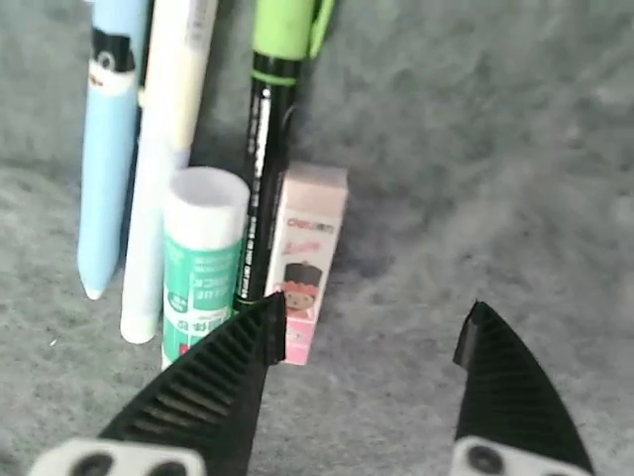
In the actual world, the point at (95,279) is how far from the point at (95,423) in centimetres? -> roughly 9 centimeters
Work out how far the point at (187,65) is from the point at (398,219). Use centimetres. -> roughly 7 centimeters
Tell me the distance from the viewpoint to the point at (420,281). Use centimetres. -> roughly 14 centimeters
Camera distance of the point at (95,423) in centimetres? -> roughly 18 centimeters
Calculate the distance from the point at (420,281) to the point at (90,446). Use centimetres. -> roughly 9 centimeters
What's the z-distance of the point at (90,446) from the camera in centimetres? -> roughly 7 centimeters
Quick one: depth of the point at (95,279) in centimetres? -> roughly 13 centimeters
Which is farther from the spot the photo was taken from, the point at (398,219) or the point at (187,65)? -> the point at (398,219)
